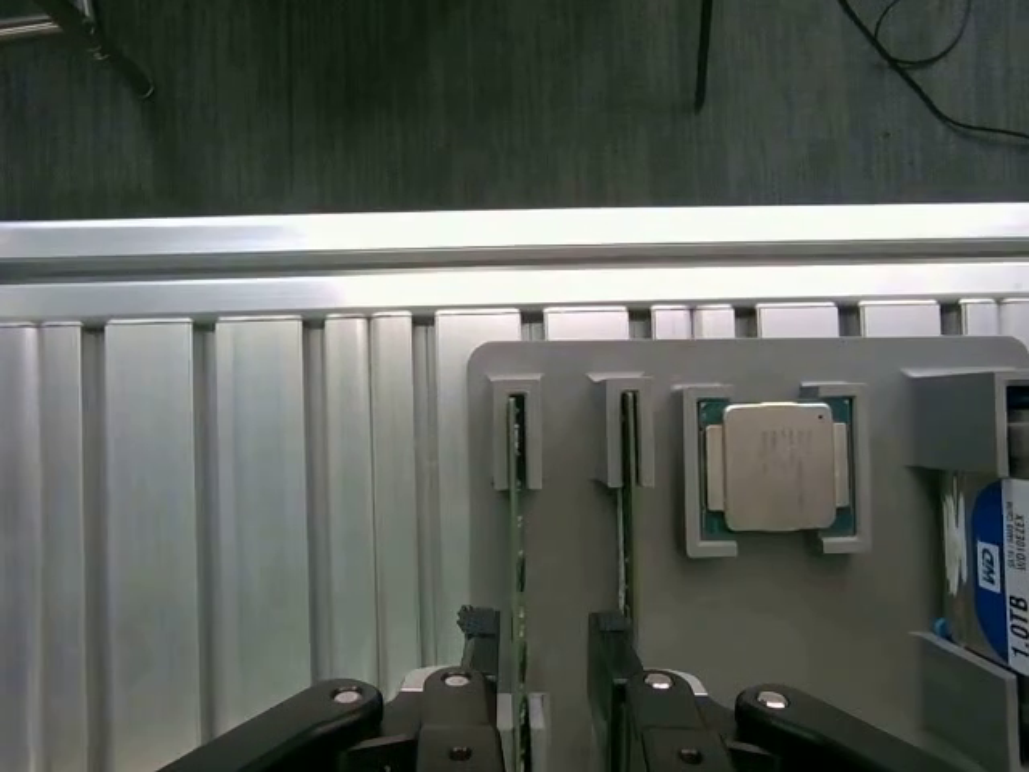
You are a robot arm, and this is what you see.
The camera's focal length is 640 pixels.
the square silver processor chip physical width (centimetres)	3.7
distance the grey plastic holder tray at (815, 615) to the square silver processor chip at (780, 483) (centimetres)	5.4
